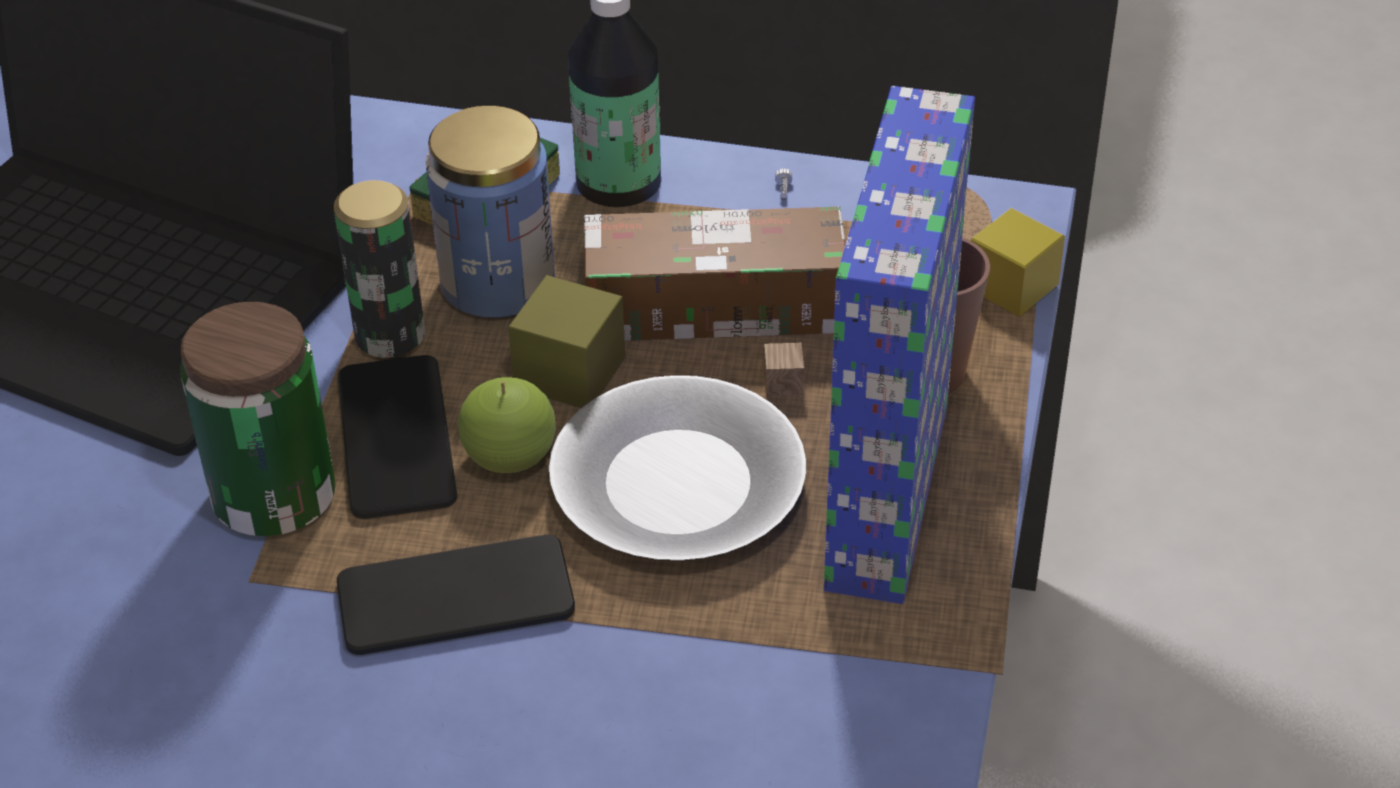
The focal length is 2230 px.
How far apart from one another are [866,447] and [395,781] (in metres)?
0.360

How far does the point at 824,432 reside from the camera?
1.610 meters

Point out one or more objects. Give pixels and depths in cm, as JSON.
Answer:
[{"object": "phone", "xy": [454, 594], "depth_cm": 149.2}]

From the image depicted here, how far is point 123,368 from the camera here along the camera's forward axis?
5.416ft

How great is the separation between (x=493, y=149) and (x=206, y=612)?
392 mm

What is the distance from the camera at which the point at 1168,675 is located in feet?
7.935

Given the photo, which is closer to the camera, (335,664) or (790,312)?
(335,664)

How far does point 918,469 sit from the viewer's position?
1439mm

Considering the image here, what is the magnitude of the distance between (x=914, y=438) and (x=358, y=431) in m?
0.438

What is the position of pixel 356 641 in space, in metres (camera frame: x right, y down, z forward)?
(-0.225, 0.162, 1.463)

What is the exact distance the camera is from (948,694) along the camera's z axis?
1.438 meters

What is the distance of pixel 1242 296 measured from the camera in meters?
2.862

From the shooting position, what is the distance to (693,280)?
164.3cm

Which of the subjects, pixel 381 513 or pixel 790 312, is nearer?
pixel 381 513

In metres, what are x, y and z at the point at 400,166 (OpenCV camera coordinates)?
(-0.247, -0.187, 1.840)

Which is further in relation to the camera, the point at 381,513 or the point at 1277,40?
the point at 1277,40

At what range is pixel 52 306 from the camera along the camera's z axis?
1.701 metres

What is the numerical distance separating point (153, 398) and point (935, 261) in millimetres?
625
